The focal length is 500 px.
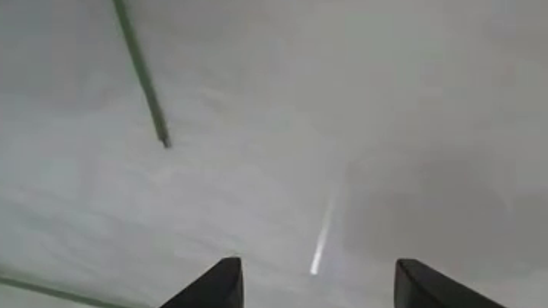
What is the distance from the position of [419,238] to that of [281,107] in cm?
9.4

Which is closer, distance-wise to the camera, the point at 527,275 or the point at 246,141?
the point at 527,275

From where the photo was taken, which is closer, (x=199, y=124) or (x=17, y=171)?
(x=199, y=124)

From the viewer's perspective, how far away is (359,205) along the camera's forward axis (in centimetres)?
24.2

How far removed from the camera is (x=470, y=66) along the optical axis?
22.8 centimetres

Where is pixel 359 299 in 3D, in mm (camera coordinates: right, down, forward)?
(42, 72, 240)

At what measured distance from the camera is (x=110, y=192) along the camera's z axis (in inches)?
11.40

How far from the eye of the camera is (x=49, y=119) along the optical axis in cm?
30.6

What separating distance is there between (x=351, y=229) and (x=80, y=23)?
0.653 ft

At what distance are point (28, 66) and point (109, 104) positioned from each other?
2.59 inches

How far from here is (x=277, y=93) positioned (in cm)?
25.8

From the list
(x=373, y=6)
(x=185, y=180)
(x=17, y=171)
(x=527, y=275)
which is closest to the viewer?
(x=527, y=275)

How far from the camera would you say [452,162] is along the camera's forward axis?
229 millimetres

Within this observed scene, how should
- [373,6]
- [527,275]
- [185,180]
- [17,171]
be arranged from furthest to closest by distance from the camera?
[17,171] > [185,180] > [373,6] > [527,275]

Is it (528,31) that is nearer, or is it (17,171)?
(528,31)

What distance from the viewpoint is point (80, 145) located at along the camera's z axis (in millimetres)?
298

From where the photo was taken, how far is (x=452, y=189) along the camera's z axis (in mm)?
228

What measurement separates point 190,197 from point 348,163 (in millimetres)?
89

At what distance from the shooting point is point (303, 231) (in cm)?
25.1

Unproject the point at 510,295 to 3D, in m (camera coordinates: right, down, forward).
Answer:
(0.107, 0.064, 0.218)

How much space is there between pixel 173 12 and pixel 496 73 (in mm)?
169

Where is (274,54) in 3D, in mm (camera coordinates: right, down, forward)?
(0, -51, 259)

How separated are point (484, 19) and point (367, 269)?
0.417 feet
